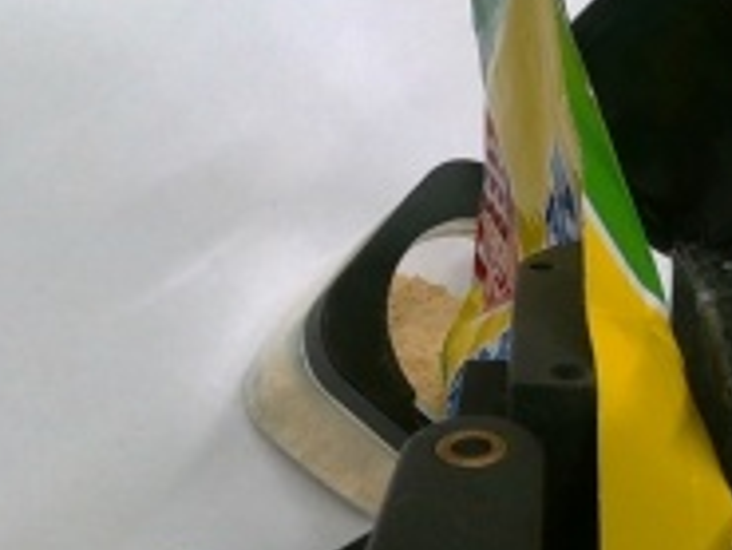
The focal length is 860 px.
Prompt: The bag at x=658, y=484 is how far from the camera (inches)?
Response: It's about 2.9 inches away.

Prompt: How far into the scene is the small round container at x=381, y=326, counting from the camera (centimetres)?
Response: 20.4 centimetres from the camera.

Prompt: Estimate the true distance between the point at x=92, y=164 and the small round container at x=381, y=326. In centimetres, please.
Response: Looks like 12.1 centimetres.

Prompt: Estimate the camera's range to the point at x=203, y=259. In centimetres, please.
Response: The depth is 28.1 centimetres.

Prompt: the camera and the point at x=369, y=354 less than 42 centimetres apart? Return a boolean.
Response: true

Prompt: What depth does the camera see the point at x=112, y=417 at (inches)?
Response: 10.2 inches, roughly.

